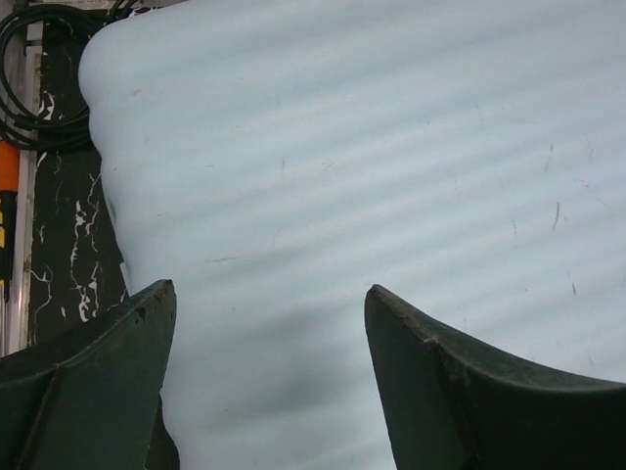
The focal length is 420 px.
From where the camera stands, is pixel (195, 257) or pixel (67, 395) closer?
=> Pixel (67, 395).
what is distance of pixel (207, 57) to the camera
=> About 22.0 cm.
Depth reading at pixel (413, 199)?
=> About 21.2 cm.
Any idea how far pixel (318, 345) is from pixel (57, 141)?
=> About 39.7 cm.
Guess how far pixel (318, 345) is from the lens.
=> About 19.5 cm.
At what distance from the camera does pixel (57, 141) appear?
=> About 43.3 cm.
